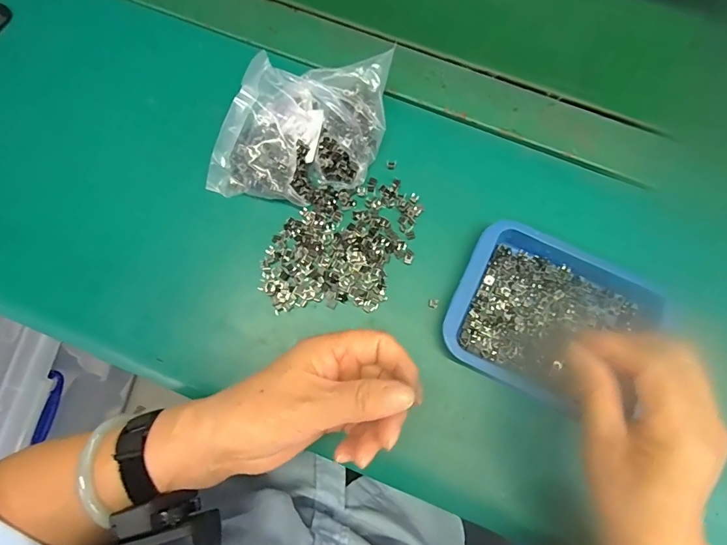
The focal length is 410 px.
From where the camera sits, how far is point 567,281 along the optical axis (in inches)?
13.00

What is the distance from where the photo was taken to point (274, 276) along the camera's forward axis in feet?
1.092

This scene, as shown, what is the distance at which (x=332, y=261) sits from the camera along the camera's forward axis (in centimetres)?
33.6

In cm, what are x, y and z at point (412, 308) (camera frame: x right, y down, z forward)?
(4.0, 2.9, 33.6)

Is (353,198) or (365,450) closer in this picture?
(365,450)

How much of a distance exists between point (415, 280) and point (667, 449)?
0.625ft

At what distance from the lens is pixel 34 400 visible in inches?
26.19

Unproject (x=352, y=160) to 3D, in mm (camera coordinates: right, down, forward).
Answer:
(-9, -91, 336)

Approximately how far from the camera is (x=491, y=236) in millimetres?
321

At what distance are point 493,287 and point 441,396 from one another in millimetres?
103

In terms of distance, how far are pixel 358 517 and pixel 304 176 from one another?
0.311 metres

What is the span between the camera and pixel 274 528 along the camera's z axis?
28.4 centimetres

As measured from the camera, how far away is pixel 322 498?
37.7 centimetres

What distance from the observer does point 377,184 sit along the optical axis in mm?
353

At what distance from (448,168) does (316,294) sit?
6.22 inches

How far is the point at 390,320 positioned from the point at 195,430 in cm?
16.4

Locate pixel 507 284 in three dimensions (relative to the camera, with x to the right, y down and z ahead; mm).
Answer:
(115, 10, 329)

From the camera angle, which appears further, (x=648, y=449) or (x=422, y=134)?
(x=422, y=134)

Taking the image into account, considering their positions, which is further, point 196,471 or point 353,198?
point 353,198

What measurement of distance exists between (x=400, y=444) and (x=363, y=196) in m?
0.211

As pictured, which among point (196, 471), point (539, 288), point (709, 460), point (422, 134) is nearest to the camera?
point (709, 460)

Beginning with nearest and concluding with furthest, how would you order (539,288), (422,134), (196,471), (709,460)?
(709,460) → (196,471) → (539,288) → (422,134)

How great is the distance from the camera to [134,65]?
1.914 ft
